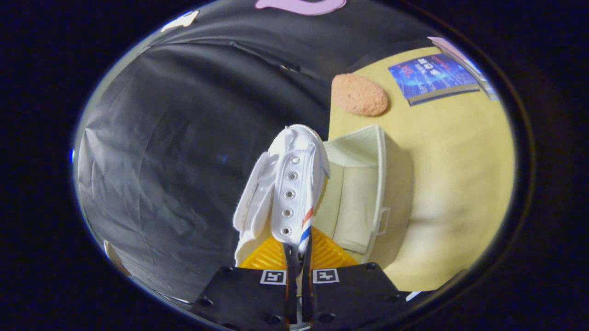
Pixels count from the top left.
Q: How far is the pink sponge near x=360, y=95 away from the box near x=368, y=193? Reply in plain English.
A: The direct distance between the pink sponge near x=360, y=95 and the box near x=368, y=193 works out to 0.276 meters.
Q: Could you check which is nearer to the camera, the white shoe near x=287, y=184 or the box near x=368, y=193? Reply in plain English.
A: Between the white shoe near x=287, y=184 and the box near x=368, y=193, the lens is nearest to the white shoe.
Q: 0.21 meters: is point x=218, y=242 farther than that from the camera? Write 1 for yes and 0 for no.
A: 1
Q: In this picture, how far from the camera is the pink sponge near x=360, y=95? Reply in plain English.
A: From where the picture was taken, the pink sponge near x=360, y=95 is about 0.303 meters away.
